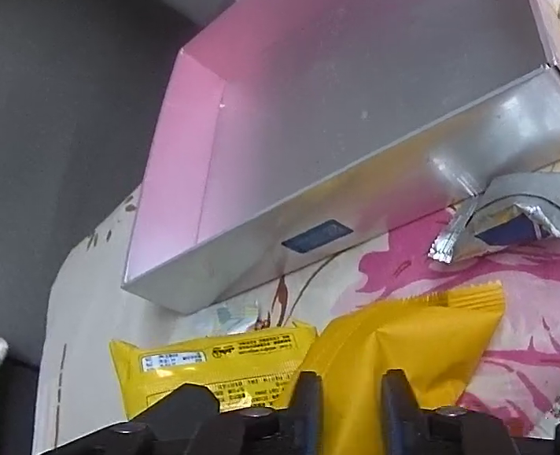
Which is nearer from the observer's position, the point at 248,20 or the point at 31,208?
the point at 248,20

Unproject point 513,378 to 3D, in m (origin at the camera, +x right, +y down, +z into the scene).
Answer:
(0.077, 0.050, 0.181)

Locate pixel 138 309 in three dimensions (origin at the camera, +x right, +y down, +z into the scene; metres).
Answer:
(-0.097, 0.055, 0.393)

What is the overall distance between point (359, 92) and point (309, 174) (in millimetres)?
52

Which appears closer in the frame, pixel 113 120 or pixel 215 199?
pixel 215 199

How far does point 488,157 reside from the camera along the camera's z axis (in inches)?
7.99

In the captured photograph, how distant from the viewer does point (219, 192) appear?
1.227 feet

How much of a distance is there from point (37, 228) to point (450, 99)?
57.0 centimetres

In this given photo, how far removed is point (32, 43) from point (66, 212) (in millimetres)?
281

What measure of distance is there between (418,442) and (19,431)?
1.783 feet

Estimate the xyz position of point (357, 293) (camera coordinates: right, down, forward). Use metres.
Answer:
(0.033, 0.028, 0.251)

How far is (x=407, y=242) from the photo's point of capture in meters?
0.240

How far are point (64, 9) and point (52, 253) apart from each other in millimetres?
441

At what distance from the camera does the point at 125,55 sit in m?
0.949

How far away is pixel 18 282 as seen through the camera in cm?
62.8

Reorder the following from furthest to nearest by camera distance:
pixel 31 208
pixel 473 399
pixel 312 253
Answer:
pixel 31 208 → pixel 312 253 → pixel 473 399

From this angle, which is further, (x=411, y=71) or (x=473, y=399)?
(x=411, y=71)

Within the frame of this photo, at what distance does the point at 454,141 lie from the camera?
19.7 centimetres

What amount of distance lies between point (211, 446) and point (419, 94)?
22.4cm

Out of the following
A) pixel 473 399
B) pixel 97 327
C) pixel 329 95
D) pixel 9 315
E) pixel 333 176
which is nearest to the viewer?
pixel 473 399

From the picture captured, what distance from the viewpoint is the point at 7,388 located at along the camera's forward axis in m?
0.541

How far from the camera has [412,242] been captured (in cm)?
23.8

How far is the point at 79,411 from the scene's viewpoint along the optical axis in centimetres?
40.6
